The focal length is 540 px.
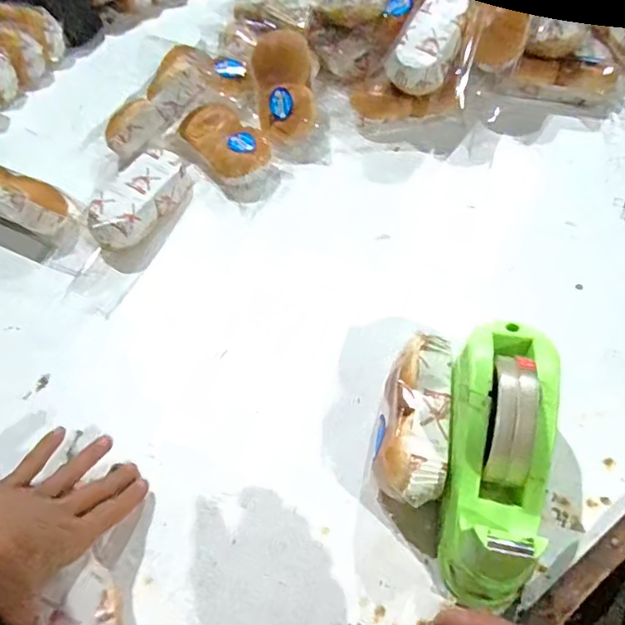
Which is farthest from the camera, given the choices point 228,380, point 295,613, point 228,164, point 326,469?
point 228,164

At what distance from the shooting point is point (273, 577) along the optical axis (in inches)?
17.34

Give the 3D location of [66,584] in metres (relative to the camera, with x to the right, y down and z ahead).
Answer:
(-0.178, 0.197, 0.387)

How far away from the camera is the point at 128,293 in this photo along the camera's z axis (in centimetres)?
60.1

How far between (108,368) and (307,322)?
211 mm

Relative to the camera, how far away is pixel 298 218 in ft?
2.10

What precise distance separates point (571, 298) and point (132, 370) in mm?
465

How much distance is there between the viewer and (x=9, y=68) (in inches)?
32.25

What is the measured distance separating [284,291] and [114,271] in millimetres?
201

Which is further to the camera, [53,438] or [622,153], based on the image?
[622,153]

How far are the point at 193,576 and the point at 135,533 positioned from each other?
6.4cm

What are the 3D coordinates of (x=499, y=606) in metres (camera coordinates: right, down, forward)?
(0.145, 0.229, 0.416)

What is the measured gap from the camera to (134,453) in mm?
502

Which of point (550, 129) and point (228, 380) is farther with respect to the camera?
point (550, 129)

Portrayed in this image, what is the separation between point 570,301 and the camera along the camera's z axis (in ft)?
1.85

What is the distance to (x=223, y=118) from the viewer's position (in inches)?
26.96

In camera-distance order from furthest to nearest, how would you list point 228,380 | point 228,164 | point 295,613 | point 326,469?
point 228,164 > point 228,380 > point 326,469 > point 295,613

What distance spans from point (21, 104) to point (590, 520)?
910mm

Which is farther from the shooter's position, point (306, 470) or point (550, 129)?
point (550, 129)

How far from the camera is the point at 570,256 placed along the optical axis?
1.949 feet

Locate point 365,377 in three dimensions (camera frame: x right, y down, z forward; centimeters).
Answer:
(5.1, 6.3, 52.2)

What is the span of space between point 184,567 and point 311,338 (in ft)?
0.78

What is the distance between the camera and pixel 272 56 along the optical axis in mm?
688
